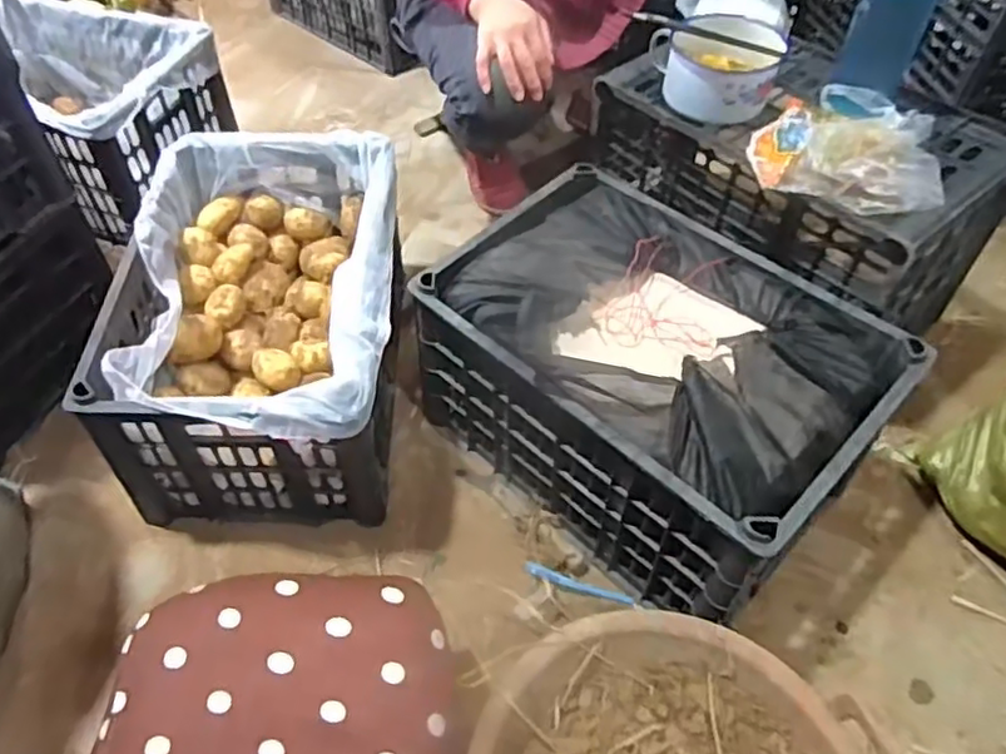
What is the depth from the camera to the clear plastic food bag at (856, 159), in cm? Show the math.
Opposite edges: (751, 136), (944, 192)
True span across the line of sight ≈ 24.8 cm
Span in pixels = √((944 - 751)² + (192 - 136)²) = 201 px
Focal length ≈ 770 px
Depth = focal length × true span / span in pixels = 770 × 24.8 / 201 = 95.0 cm
